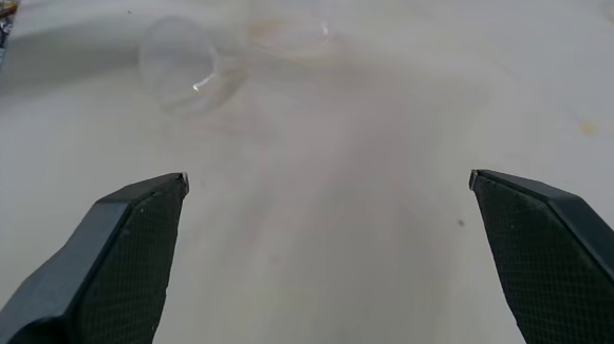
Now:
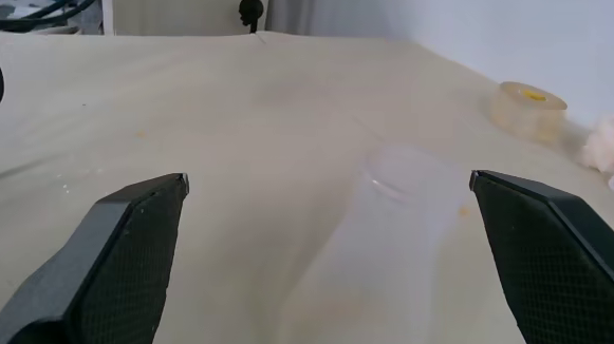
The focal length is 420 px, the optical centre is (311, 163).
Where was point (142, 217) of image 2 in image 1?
on the gripper
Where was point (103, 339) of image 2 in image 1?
on the gripper
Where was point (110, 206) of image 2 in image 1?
on the gripper
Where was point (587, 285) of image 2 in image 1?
on the gripper
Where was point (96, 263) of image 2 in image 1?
on the gripper
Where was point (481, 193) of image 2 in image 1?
on the gripper
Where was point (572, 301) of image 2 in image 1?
on the gripper
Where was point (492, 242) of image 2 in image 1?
on the gripper
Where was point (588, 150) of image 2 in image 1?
out of view
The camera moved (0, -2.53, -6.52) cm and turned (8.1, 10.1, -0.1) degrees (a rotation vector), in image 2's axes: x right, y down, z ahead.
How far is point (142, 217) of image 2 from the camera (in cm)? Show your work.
In image 1: it moves with the camera, so can't triangulate
Depth by eye ≈ 7.7 cm
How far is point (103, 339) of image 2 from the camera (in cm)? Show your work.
In image 1: it moves with the camera, so can't triangulate
Depth by eye ≈ 6.2 cm
